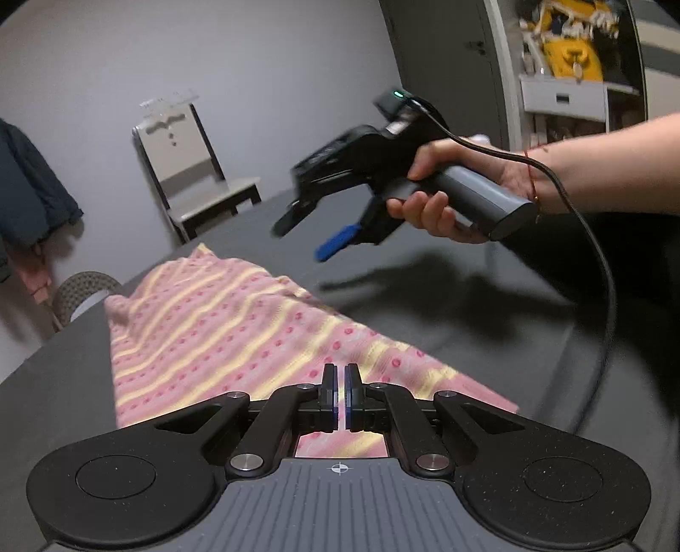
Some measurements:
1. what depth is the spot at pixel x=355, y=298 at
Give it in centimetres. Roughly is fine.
It's 35 cm away.
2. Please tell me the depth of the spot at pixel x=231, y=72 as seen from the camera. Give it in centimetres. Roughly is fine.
I'd estimate 152 cm.
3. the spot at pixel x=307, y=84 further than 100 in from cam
No
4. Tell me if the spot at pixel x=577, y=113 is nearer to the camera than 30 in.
No
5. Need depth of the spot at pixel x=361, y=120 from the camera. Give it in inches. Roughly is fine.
Estimated at 88 in.
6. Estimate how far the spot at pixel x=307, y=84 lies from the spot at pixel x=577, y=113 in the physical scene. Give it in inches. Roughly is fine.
About 68 in, straight-line.
